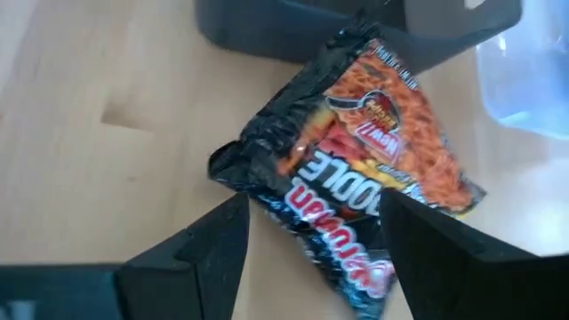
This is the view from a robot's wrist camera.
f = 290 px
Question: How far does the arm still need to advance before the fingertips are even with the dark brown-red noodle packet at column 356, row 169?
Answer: Around 34 millimetres to go.

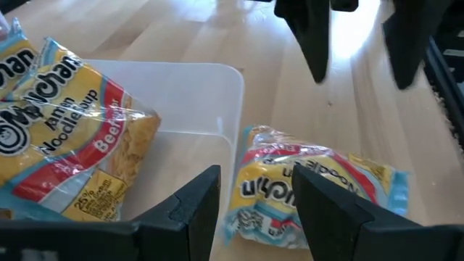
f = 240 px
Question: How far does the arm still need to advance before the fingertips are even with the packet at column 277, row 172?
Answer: Around 43 millimetres to go.

